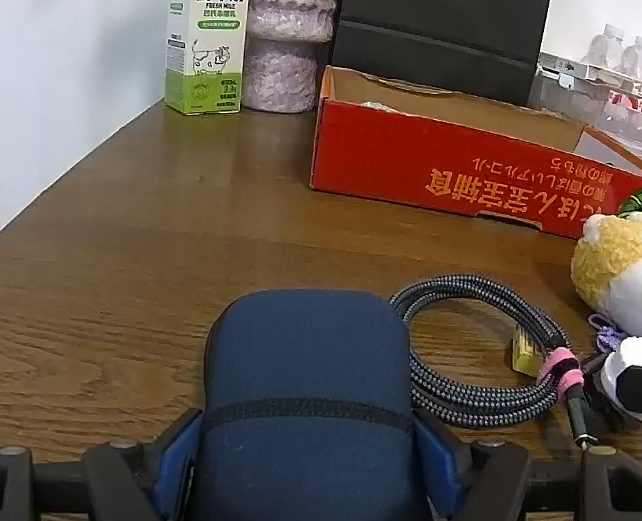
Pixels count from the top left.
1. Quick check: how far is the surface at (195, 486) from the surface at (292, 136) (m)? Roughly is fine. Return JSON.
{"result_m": 0.44}
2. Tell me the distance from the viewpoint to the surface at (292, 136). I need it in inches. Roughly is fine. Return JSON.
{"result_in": 20}
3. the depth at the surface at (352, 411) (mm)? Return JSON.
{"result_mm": 131}
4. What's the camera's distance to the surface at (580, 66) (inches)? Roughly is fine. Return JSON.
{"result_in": 22}
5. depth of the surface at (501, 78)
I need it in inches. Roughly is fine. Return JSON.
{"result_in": 23}
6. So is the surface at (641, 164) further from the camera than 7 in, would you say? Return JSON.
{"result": true}
